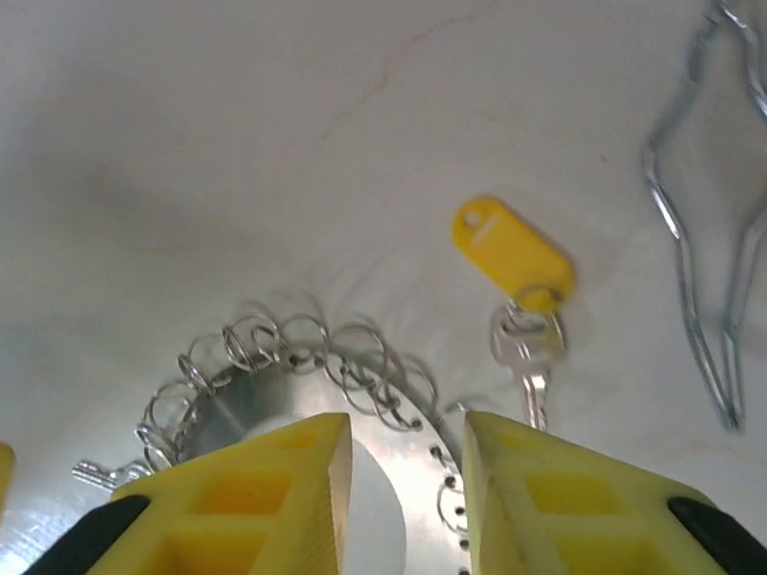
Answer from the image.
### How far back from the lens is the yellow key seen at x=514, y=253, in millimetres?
186

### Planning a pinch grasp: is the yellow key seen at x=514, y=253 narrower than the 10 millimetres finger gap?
No.

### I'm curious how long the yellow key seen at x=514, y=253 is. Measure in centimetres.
4.8

